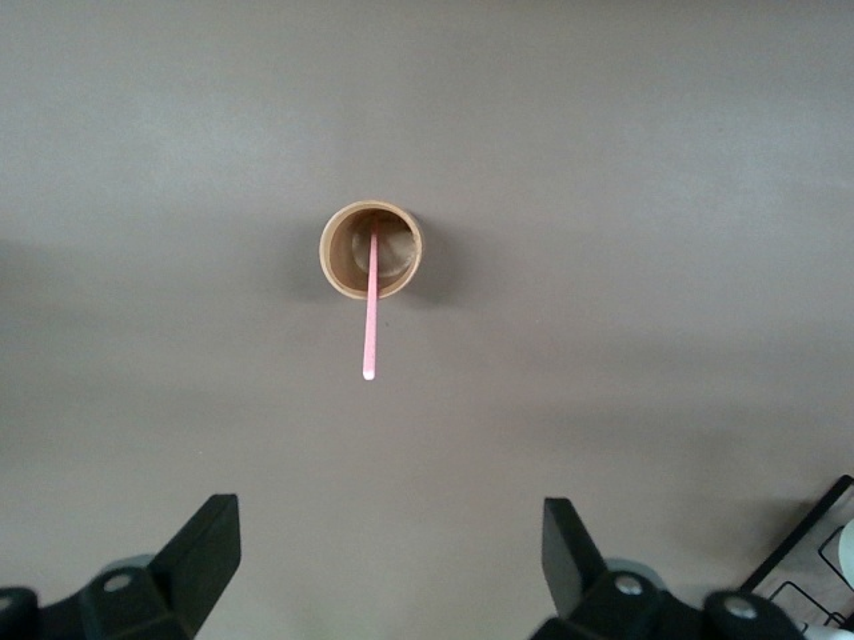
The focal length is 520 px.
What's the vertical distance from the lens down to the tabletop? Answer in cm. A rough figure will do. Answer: The camera is at 54 centimeters.
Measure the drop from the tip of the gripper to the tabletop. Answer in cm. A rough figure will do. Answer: The tips are 39 centimeters up.
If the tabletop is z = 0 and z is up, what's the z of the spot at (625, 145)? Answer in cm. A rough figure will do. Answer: Its height is 0 centimeters.
